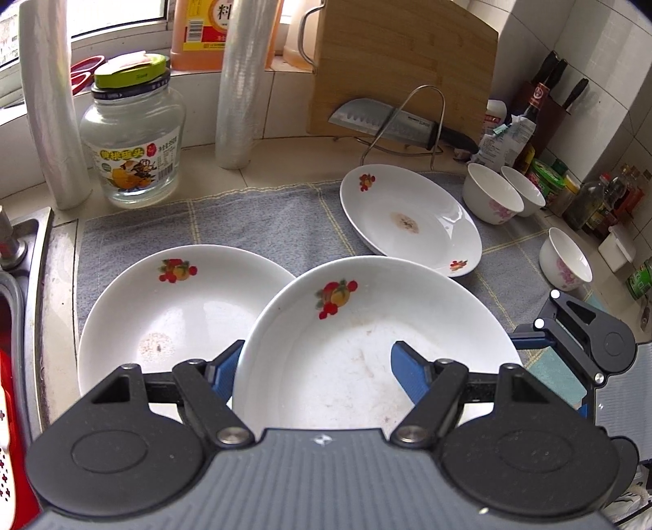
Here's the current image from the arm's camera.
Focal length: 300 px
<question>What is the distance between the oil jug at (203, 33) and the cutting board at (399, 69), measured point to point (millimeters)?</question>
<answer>Roughly 257 millimeters</answer>
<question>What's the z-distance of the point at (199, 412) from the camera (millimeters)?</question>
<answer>Roughly 67 millimeters</answer>
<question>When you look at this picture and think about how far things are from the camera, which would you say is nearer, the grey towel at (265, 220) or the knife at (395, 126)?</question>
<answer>The grey towel</answer>
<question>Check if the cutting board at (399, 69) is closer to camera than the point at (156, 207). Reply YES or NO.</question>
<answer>NO</answer>
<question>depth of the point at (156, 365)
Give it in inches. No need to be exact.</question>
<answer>Roughly 8 inches</answer>
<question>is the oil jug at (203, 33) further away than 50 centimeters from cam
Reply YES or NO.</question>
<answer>NO</answer>
